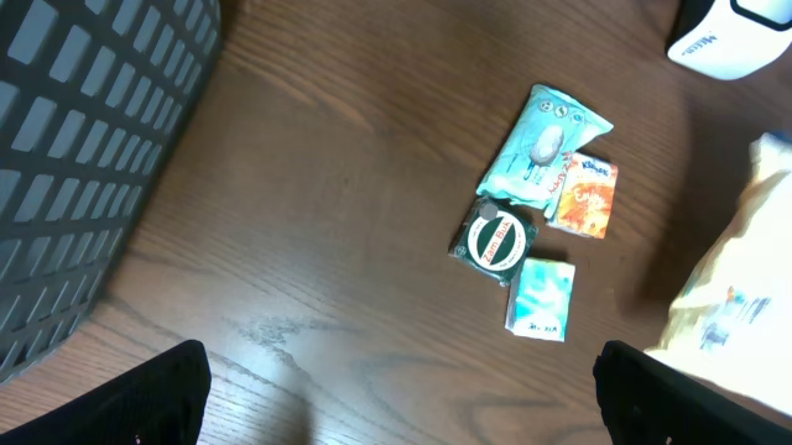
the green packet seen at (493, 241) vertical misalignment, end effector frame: down 10.9 cm
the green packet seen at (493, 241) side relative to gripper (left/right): right
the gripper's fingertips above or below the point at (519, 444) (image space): above
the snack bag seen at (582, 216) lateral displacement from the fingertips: right 17.4 cm
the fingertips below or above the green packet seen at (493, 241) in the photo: below
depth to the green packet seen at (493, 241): 37.7 cm
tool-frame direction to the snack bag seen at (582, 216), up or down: down
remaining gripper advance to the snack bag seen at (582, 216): 27.5 cm
